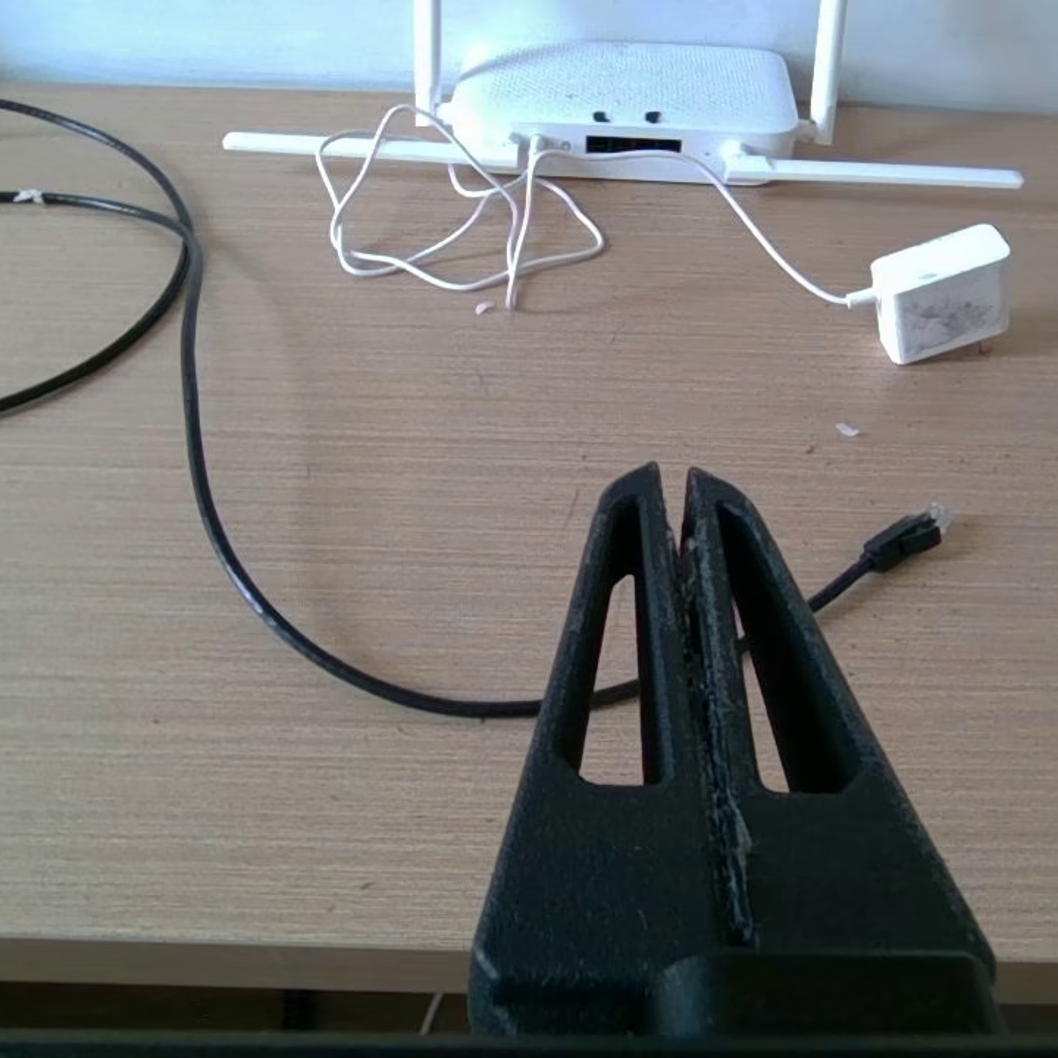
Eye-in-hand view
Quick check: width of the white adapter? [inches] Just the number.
2.4
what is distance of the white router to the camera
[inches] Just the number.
22.5
